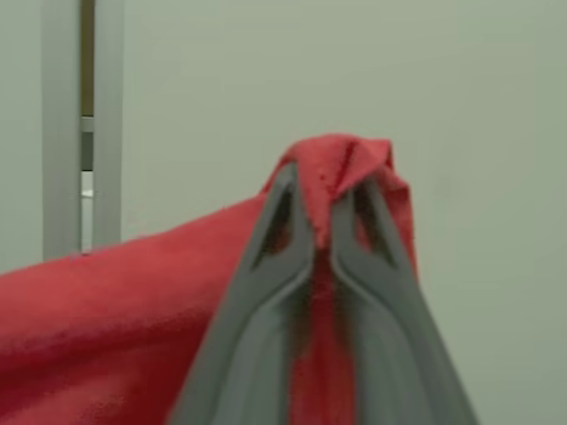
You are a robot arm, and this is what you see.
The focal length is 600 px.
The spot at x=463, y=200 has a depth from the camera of 649 mm.
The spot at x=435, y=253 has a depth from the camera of 659 mm.
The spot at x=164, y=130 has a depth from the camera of 643 mm.
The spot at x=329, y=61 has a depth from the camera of 623 mm.
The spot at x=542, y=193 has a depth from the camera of 645 mm.
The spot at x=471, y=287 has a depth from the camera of 666 mm.
